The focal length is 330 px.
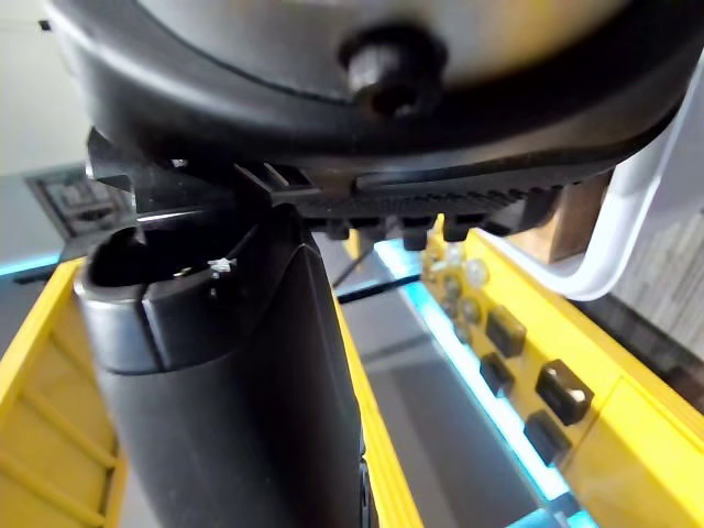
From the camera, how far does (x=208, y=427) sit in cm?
5.2

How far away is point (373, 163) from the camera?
0.061 m

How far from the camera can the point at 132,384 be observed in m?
0.049

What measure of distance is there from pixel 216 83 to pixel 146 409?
5.2 centimetres

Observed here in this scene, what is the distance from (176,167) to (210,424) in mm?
47

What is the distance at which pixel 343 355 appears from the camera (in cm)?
8.8

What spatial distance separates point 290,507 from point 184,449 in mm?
26

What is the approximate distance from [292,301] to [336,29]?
44 mm

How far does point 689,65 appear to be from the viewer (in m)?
0.052

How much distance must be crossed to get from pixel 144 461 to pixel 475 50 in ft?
0.273

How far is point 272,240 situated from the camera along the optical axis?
6.1 cm

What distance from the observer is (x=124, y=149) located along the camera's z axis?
6.3 cm

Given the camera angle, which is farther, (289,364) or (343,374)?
(343,374)

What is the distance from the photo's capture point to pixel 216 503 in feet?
0.186

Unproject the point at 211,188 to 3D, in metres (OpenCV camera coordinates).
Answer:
(-0.028, -0.016, 0.064)

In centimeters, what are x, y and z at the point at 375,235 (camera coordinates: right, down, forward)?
(0.6, -1.1, 10.9)

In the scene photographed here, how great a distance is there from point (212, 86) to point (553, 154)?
60mm

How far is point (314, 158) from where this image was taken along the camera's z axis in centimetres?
6.0

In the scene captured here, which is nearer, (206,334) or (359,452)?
(206,334)

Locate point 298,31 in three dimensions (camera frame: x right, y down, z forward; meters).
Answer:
(-0.008, -0.034, 0.047)
